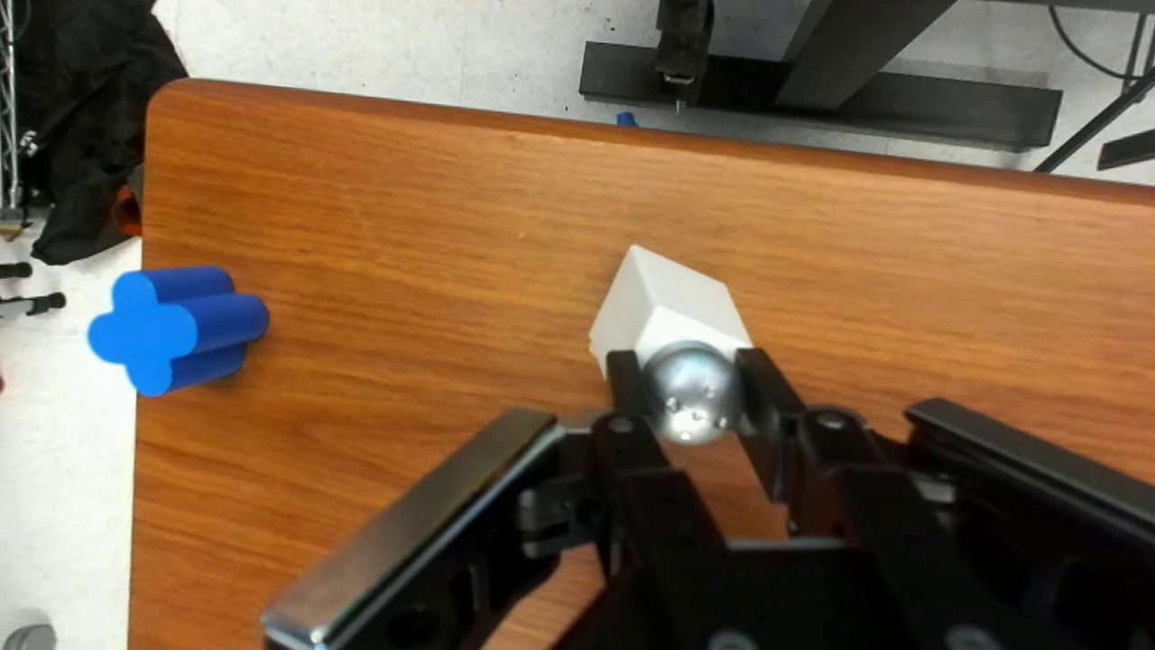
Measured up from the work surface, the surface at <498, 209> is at 0 millimeters.
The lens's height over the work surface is 236 millimeters.
